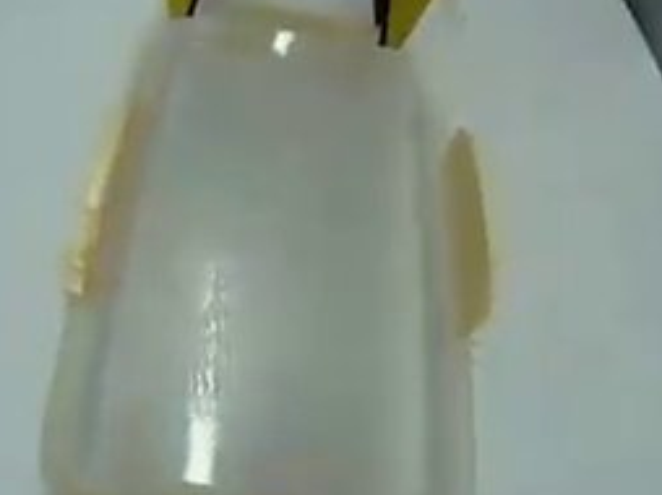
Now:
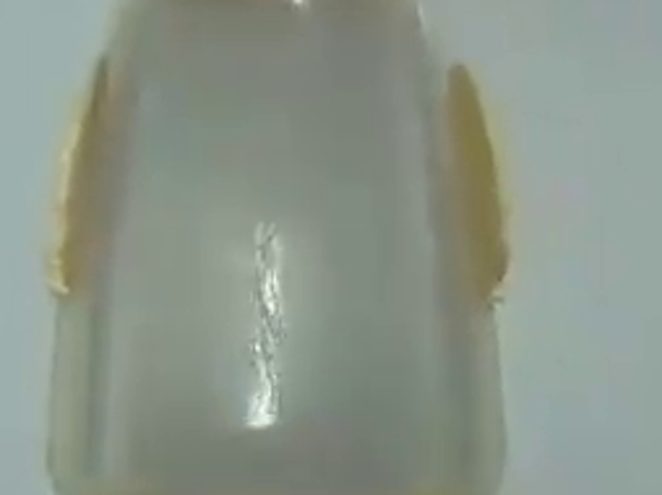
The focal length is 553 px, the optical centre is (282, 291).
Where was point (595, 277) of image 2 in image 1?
[560, 332]
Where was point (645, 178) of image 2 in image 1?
[609, 248]
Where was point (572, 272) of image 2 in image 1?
[540, 326]
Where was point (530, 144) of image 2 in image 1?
[509, 209]
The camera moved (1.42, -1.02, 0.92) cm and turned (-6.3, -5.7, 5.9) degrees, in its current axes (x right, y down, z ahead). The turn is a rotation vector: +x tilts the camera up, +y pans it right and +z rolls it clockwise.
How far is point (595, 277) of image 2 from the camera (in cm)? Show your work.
Same point in image 1: (560, 332)
Lens distortion: too large to triangulate
Estimated depth ≈ 14.4 cm
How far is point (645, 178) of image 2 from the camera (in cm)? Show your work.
Same point in image 1: (609, 248)
Lens distortion: too large to triangulate
Estimated depth ≈ 15.6 cm
